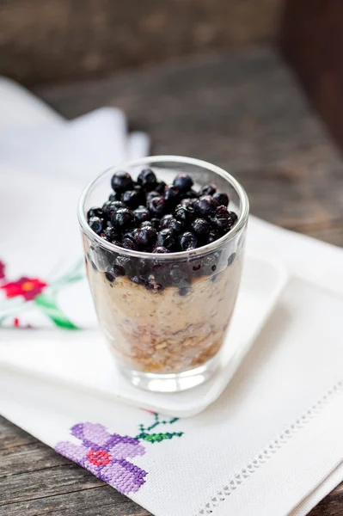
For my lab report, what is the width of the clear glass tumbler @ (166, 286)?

That'd be about 2.7 in.

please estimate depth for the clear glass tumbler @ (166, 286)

Looks like 17.8 in.

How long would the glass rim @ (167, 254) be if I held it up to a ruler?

It comes to about 3.1 in.

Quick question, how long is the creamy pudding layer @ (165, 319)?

I make the creamy pudding layer @ (165, 319) about 2.4 in.

